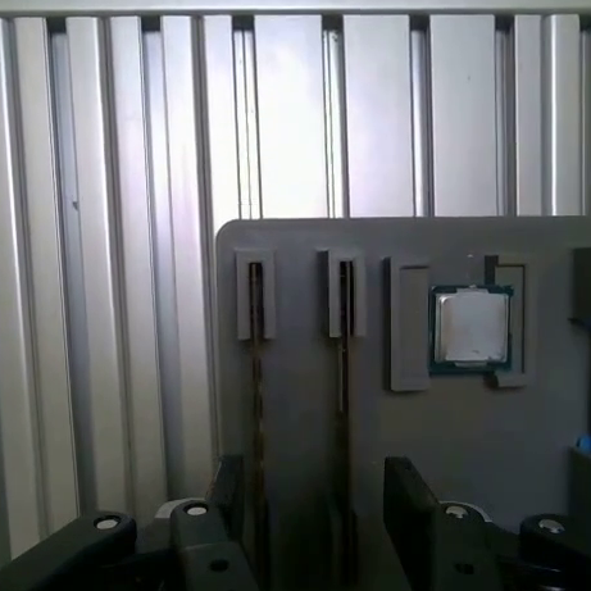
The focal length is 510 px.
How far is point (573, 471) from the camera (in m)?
0.231
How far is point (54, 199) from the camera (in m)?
0.218
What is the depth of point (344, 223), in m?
0.220
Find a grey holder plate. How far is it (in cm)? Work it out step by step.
Pixel: (490, 441)
Opposite edges: (218, 413), (589, 410)
Apparent size = sqrt((589 - 218)**2 + (413 - 410)**2) = 371 px
True size ~ 17.0 cm
Depth = focal length * true size / apparent size = 510 * 17.0 / 371 = 23.4 cm
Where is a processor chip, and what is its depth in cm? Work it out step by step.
Pixel: (471, 314)
Opposite edges: (471, 286), (471, 371)
Apparent size = 371 - 286 = 85 px
True size ~ 3.6 cm
Depth = focal length * true size / apparent size = 510 * 3.6 / 85 = 21.6 cm
